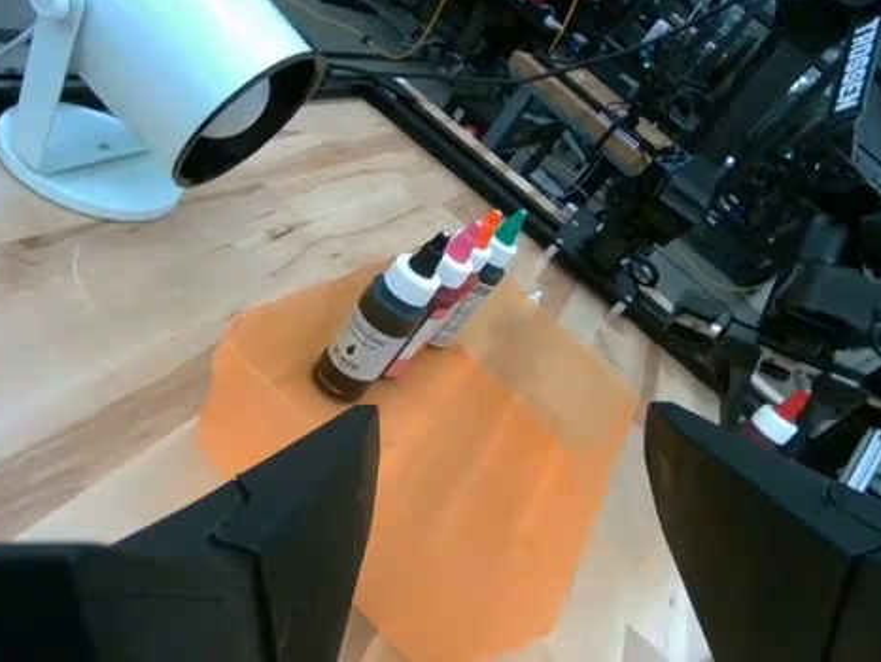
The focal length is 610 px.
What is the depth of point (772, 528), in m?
0.069
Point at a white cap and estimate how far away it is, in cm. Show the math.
Location: (413, 290)
Opposite edges: (391, 265), (430, 298)
Apparent size = √((430 − 391)² + (298 − 265)²) = 51 px
Physical size ≈ 2.7 cm
Distance from the camera = focal length × physical size ÷ apparent size = 610 × 2.7 ÷ 51 = 32.3 cm
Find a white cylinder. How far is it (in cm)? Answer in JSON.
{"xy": [199, 65], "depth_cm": 29.9}
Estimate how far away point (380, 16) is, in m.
4.396
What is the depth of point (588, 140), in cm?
192.2
